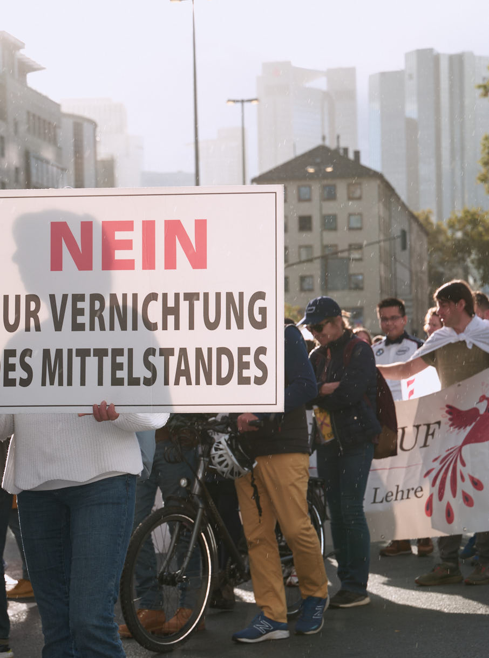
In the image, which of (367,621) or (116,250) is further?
(367,621)

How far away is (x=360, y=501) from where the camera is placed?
643 cm

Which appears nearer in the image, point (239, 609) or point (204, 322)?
point (204, 322)

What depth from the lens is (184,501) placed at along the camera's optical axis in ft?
18.0

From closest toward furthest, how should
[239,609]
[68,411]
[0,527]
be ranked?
[68,411] < [0,527] < [239,609]

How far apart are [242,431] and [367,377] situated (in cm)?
127

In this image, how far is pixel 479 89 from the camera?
1925cm

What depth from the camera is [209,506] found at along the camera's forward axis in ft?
18.4

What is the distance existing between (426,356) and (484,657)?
2583 millimetres

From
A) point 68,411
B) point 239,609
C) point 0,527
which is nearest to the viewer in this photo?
point 68,411

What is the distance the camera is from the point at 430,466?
23.4 feet

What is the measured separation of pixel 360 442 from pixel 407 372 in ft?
3.08

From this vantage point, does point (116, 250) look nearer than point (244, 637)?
Yes

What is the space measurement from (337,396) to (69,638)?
10.4 feet

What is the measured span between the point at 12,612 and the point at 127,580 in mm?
1614

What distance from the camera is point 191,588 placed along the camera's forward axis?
539cm

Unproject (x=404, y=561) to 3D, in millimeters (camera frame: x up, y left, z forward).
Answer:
(-1862, -1279, 7887)

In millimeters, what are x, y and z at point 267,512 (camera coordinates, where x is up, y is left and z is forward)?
(-1049, -134, 5633)

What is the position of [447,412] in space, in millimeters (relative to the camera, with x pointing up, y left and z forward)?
(-597, -1451, 7062)

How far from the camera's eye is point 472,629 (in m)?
5.43

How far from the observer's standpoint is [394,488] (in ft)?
23.8

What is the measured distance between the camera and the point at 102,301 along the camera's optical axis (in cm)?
330

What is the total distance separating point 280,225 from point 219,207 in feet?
0.72
